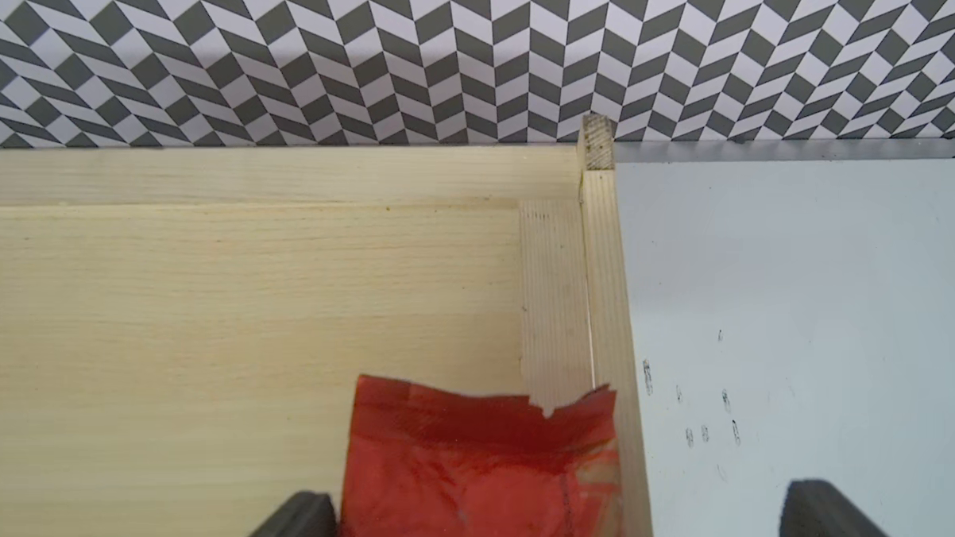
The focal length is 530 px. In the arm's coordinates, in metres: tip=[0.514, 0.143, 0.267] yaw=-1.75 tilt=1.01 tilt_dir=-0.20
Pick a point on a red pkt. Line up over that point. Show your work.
Red pkt: at (465, 525)
Spot straight below the gripper: (522, 501)
Error right in the image ~ -0.009 m
Error up in the image ~ -0.004 m
Image right, in the arm's axes = (cos(yaw), sin(yaw)) = (cos(-1.75), sin(-1.75)) = (-0.178, -0.984)
Image up, in the arm's axes = (-sin(yaw), cos(yaw)) = (0.984, -0.178)
Move = error right * image right + error up * image up = -0.009 * (-0.178, -0.984) + (-0.004) * (0.984, -0.178) = (-0.002, 0.010) m
Goal = tip + move = (0.514, 0.143) + (-0.002, 0.010) = (0.512, 0.153) m
Length of the move = sqrt((-0.002)**2 + 0.010**2) = 0.010 m
Lined up before moving (within 0.02 m)? 0.010 < 0.02, so yes
